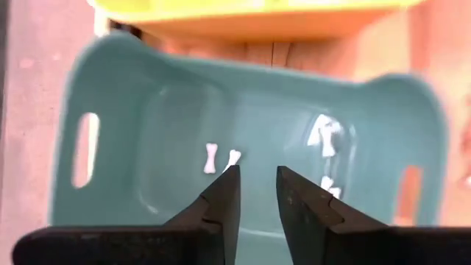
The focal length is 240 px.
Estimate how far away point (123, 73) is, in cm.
15.8
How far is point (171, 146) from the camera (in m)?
0.20
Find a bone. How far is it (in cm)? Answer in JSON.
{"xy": [211, 146], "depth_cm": 20.0}
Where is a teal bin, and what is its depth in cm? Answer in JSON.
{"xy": [174, 103], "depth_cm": 20.3}
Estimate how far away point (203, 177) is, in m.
0.20
